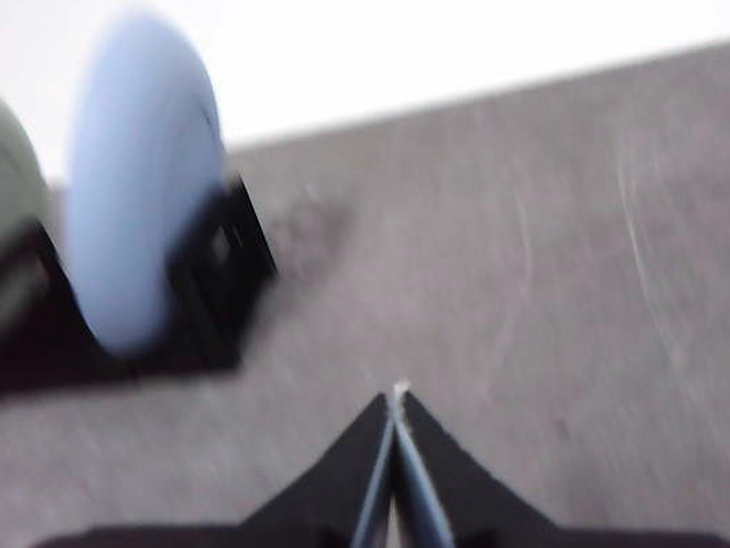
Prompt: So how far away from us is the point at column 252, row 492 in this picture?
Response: It's roughly 30.6 centimetres from the lens.

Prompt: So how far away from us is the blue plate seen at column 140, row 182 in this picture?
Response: It's roughly 32.4 centimetres from the lens.

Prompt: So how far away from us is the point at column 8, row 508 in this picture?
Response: It's roughly 34.0 centimetres from the lens.

